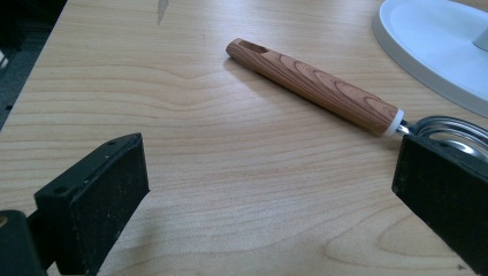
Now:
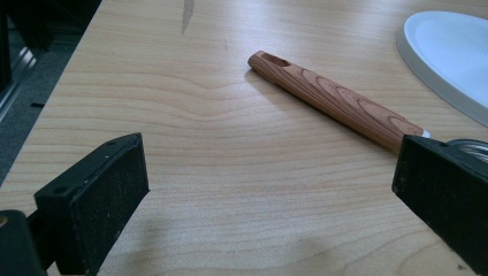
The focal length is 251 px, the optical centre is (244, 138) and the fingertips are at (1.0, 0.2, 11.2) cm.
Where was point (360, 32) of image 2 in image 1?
[337, 18]
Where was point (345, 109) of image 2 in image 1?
[323, 92]
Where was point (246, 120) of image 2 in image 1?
[227, 107]
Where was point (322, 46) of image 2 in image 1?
[300, 32]
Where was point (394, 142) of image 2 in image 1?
[371, 122]
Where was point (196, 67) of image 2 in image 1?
[174, 57]
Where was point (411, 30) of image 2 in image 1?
[386, 14]
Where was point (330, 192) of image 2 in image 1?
[311, 173]
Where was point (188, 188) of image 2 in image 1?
[170, 176]
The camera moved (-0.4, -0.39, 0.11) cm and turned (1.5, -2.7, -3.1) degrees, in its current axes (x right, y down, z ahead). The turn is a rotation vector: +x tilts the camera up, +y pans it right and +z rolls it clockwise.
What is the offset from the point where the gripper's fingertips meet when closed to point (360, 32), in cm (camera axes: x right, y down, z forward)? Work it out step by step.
Match in image 1: (337, 18)
Lens distortion: small
With the camera's turn undone = (337, 18) rotated by (-1.5, 2.7, 3.1) degrees = (356, 29)
Parallax in x = 356 − 360 = -4 px, too small to triangulate
Depth by eye ≈ 25.3 cm
Right of the camera ≈ 11.9 cm
Down from the camera ≈ -10.8 cm
Offset = (right, down, depth) − fingertips = (11.9, -10.8, 25.3) − (1.0, 0.2, 11.2) = (10.9, -11.0, 14.1) cm
Between the fingers? no
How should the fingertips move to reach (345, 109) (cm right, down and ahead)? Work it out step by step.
Match in image 1: (323, 92)
Lens distortion: small
With the camera's turn undone = (323, 92) rotated by (-1.5, 2.7, 3.1) degrees = (338, 103)
Parallax in x = 338 − 345 = -7 px, too small to triangulate
Depth by eye ≈ 15.1 cm
Right of the camera = (x − centre x) × depth / focal length = (345 − 244) × 15.1 / 251 = 6.1 cm
Down from the camera = (y − centre y) × depth / focal length = (109 − 138) × 15.1 / 251 = -1.7 cm
Offset = (right, down, depth) − fingertips = (6.1, -1.7, 15.1) − (1.0, 0.2, 11.2) = (5.1, -1.9, 3.9) cm
Between the fingers? no
